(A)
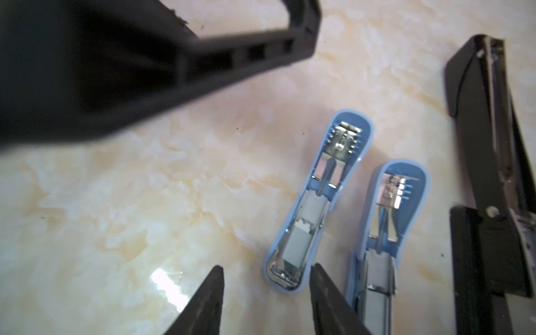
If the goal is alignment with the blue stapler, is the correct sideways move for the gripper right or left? right
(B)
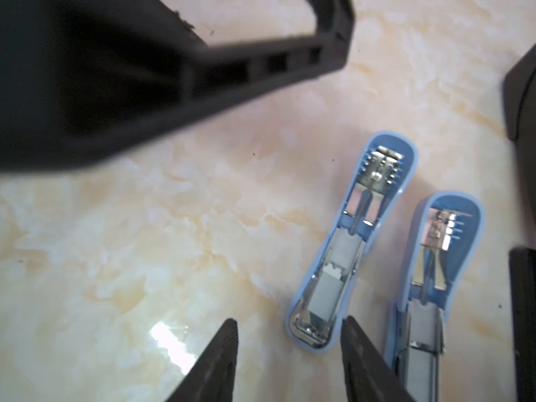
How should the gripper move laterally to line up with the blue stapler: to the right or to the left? right
